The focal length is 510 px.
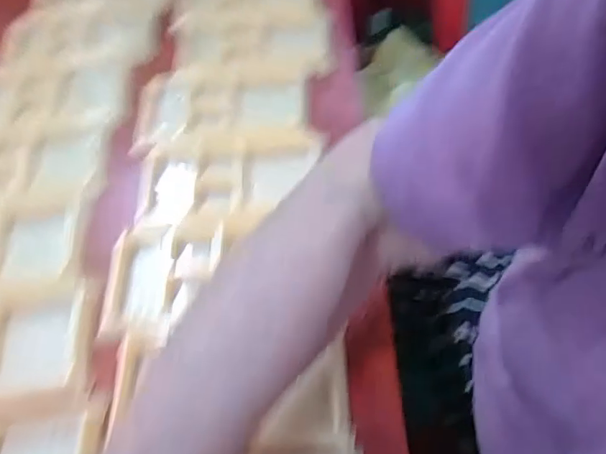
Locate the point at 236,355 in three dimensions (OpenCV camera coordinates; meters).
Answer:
(-0.026, 0.053, 0.203)

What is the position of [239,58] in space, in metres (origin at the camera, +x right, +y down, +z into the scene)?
(-0.053, -0.145, 0.473)

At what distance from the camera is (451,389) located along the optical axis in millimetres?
455

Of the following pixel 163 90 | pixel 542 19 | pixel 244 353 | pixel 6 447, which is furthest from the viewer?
pixel 163 90

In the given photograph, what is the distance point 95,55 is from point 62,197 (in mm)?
163

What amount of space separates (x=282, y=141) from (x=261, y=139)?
1.6 centimetres

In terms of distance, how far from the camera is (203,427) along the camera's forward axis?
0.191m

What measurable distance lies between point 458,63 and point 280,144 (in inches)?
8.25

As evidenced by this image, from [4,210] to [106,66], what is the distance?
0.165m

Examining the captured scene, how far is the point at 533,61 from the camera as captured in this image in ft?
0.595

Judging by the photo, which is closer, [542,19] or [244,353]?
[542,19]

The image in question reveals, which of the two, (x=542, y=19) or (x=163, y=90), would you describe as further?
(x=163, y=90)

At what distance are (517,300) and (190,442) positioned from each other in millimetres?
210

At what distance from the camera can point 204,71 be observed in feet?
1.530

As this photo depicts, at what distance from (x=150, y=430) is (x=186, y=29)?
414mm

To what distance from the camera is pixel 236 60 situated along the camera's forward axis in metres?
0.471

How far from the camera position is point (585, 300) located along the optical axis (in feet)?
0.768

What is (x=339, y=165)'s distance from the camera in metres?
0.239

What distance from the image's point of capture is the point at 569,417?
268 millimetres

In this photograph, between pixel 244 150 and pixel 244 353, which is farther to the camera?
pixel 244 150

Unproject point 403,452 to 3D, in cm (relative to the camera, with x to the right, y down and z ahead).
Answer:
(5.5, 12.2, 25.9)

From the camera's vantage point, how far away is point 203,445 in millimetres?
188

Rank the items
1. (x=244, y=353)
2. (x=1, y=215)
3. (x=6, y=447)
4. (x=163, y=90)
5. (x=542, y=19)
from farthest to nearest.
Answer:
(x=163, y=90)
(x=1, y=215)
(x=6, y=447)
(x=244, y=353)
(x=542, y=19)
